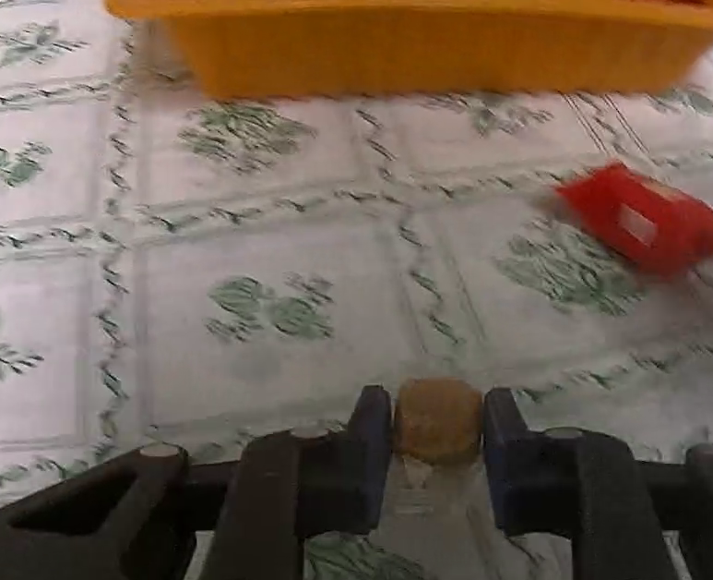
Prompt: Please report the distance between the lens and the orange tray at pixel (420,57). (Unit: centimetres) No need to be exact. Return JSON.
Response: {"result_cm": 26}

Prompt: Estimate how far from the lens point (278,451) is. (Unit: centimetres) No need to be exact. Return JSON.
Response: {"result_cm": 10}

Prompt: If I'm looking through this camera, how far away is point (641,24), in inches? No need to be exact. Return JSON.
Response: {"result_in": 9}

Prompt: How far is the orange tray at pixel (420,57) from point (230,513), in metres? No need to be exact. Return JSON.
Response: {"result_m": 0.21}

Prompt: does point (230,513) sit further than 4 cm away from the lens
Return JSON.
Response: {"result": true}

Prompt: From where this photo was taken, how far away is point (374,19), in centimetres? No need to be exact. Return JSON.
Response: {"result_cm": 23}

